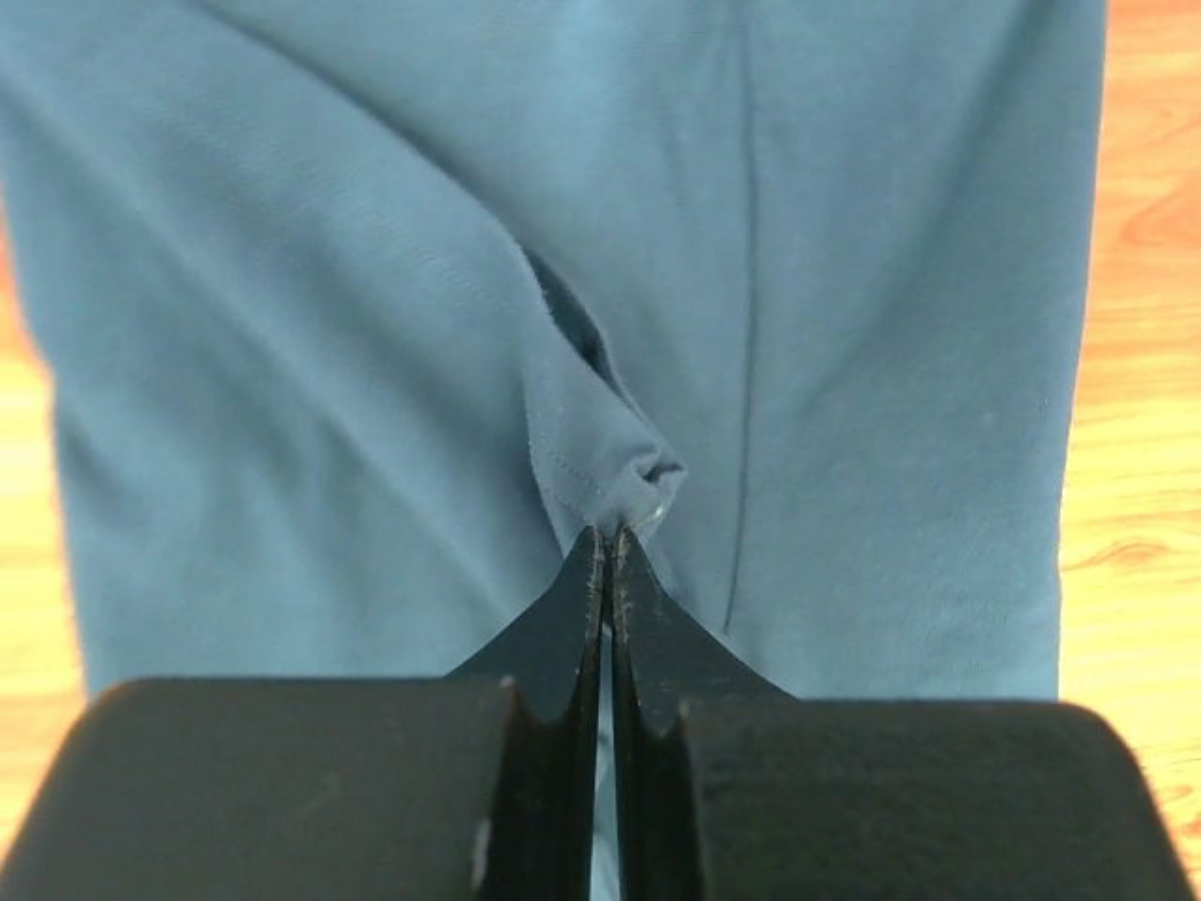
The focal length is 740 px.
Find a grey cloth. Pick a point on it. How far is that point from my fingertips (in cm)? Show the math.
Where the fingertips would meet: pixel (607, 556), depth ~ 14.9 cm
Grey cloth: pixel (406, 290), depth ~ 15.3 cm
Forward = object depth - fingertip depth = 15.3 - 14.9 = 0.4 cm
Right of the fingertips ~ -4.2 cm
Down from the fingertips ~ -5.5 cm
Distance = sqrt(forward**2 + right**2 + down**2) = sqrt(0.4**2 + (-4.2)**2 + (-5.5)**2) = 6.9 cm
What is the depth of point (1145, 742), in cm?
19.5
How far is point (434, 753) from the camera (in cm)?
3.2
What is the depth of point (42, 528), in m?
0.165
